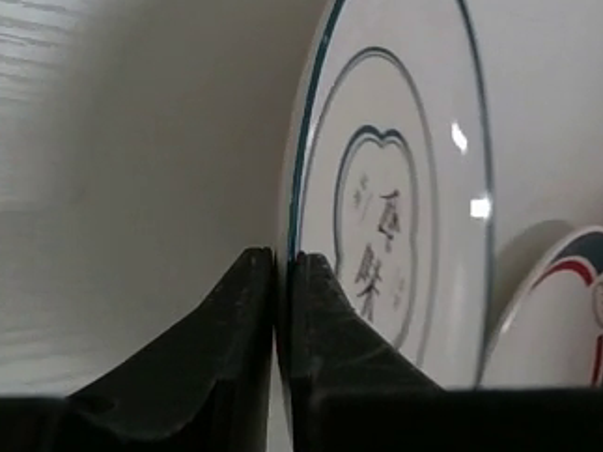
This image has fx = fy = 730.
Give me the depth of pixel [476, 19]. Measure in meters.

The depth is 0.266 meters.

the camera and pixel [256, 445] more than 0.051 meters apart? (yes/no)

yes

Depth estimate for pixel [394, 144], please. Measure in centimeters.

Depth: 19.8 centimeters.

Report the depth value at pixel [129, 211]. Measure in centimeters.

Depth: 17.8 centimeters.

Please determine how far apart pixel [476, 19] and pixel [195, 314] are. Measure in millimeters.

That's roughly 199 millimeters.

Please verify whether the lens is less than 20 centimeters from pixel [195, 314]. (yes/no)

yes

